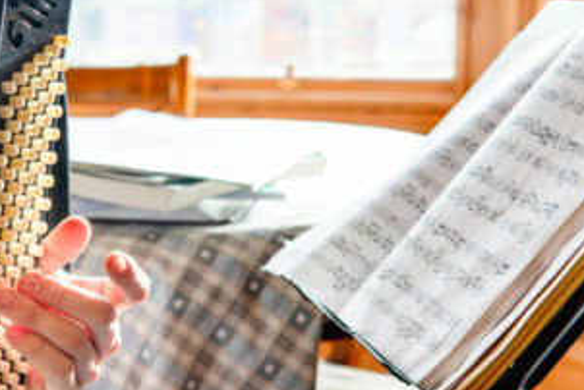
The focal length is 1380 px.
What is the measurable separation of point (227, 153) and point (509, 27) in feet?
4.11

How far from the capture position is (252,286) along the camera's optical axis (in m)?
1.40

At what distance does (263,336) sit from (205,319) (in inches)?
2.4

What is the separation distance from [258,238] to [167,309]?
4.7 inches

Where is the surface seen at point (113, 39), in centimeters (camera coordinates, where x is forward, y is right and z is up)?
(302, -39, 34)

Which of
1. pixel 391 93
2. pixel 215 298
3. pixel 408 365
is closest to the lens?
pixel 408 365

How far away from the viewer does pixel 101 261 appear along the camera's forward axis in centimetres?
145

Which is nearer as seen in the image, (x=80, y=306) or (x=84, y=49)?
(x=80, y=306)

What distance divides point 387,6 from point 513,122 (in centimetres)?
190

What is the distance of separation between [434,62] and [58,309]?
1.93 m

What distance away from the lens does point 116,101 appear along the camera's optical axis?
2.24m

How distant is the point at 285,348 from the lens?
1.40 metres

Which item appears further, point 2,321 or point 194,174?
point 194,174

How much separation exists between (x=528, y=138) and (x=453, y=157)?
0.30 ft

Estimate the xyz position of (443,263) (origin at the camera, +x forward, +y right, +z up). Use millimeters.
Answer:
(960, 105, -48)

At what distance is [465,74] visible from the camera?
2750mm

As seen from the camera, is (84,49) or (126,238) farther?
(84,49)

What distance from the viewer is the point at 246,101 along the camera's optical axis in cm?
288

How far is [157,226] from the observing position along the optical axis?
4.75ft

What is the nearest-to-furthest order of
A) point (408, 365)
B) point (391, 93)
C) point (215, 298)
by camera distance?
point (408, 365), point (215, 298), point (391, 93)

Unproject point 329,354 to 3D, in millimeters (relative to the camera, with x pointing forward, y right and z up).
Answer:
(2168, 59, -252)

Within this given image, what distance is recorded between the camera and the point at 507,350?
34.4 inches

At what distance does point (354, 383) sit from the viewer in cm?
181
